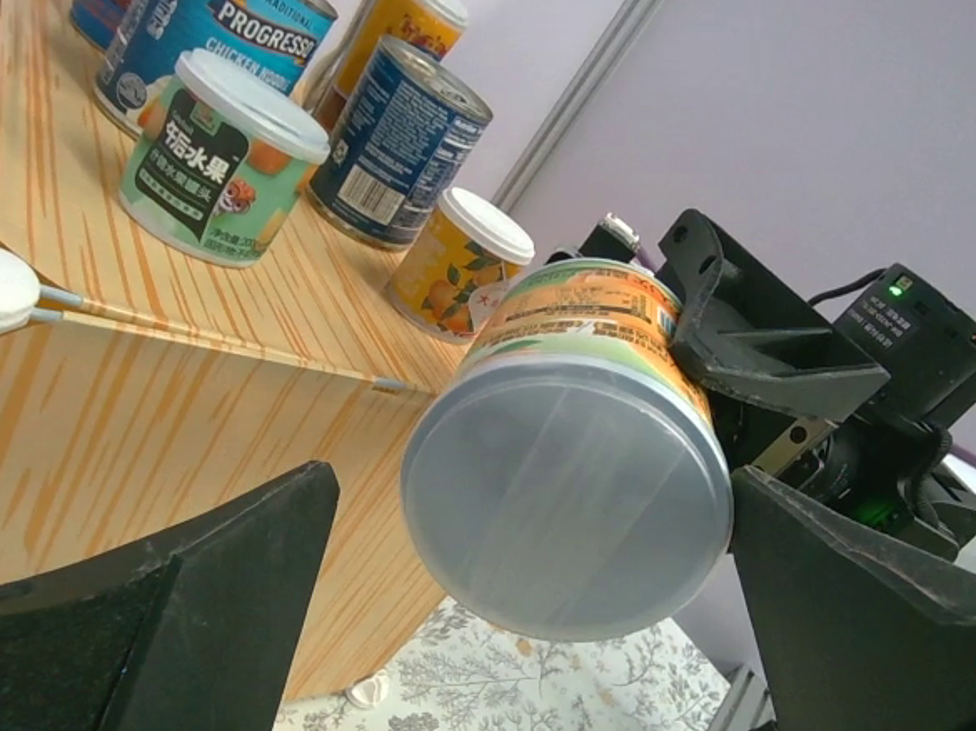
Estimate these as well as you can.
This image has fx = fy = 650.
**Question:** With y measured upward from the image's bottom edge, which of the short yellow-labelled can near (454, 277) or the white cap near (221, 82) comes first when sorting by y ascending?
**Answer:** the short yellow-labelled can

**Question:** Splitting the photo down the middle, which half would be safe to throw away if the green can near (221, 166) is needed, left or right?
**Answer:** right

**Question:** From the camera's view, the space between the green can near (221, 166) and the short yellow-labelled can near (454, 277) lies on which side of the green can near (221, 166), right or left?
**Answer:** right

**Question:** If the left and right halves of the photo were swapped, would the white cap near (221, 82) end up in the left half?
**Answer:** no

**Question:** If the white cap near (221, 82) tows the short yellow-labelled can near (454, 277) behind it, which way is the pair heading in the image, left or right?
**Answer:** left

